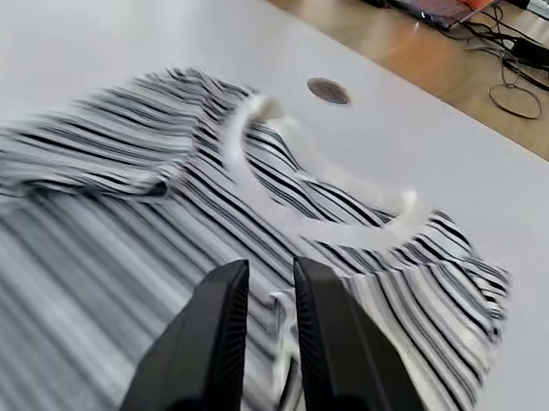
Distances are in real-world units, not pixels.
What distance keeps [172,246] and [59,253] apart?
5.3cm

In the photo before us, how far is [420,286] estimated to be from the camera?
0.172m

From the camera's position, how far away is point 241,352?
75 millimetres

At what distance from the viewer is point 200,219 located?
0.179m

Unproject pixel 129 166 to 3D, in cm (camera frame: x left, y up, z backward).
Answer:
(9.1, 2.4, -19.2)

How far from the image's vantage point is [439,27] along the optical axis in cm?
57.7

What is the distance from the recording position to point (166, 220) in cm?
17.5

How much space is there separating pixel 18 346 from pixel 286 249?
0.131 metres

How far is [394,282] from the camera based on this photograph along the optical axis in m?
0.172

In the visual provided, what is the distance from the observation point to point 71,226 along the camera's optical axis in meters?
0.161

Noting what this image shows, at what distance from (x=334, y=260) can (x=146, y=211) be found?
11.5 cm

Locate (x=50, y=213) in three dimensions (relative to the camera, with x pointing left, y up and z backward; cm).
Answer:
(12.1, -0.5, -16.3)

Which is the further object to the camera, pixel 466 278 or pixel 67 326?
pixel 466 278

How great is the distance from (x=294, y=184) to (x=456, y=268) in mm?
122

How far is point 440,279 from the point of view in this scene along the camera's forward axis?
17.8 centimetres

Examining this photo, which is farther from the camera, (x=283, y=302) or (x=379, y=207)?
(x=379, y=207)

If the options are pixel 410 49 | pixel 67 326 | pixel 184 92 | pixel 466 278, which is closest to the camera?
pixel 67 326

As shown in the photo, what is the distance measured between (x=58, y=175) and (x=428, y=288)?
22.6 cm

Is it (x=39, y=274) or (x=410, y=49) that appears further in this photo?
(x=410, y=49)

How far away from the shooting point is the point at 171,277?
0.153 meters

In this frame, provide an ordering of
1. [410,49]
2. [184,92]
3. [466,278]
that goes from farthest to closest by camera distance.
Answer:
[410,49], [184,92], [466,278]

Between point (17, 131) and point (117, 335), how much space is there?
0.149m

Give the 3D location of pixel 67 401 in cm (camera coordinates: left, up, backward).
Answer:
(8.2, -7.7, -11.1)
